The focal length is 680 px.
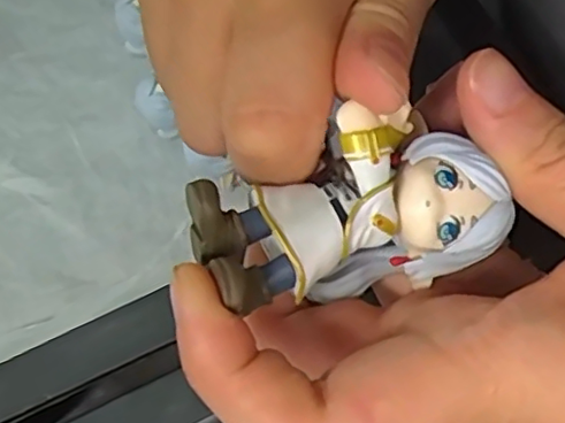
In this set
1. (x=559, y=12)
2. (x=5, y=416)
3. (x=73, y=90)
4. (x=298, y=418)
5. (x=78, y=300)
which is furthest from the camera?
(x=73, y=90)

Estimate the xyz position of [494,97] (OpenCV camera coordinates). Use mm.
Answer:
(39, -21, 128)

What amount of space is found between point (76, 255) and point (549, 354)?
0.229 m

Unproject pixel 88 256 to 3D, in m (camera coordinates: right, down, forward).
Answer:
(-0.087, 0.020, 0.297)

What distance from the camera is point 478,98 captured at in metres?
0.129

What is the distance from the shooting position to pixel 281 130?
0.122m

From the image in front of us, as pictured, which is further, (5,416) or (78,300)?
(78,300)

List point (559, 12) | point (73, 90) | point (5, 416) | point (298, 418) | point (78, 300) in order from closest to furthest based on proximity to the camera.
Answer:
point (298, 418) → point (5, 416) → point (559, 12) → point (78, 300) → point (73, 90)

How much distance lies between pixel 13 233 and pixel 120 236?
0.160ft

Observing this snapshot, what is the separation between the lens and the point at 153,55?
0.511 feet

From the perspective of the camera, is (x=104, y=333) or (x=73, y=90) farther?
(x=73, y=90)

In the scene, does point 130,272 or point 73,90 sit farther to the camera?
point 73,90

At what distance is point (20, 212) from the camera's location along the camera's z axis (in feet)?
0.989

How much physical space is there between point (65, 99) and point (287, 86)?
232mm

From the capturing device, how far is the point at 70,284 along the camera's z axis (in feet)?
0.959

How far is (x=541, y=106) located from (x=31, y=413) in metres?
0.159

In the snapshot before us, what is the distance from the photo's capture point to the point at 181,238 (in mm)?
302

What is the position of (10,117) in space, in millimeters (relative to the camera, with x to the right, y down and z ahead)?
(-131, -45, 317)

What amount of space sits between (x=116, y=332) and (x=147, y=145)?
0.429 ft

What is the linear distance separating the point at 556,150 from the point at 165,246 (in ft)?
0.669

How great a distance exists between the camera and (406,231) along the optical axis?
5.14 inches

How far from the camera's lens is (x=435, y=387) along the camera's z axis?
11.1cm

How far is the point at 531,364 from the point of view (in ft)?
0.367
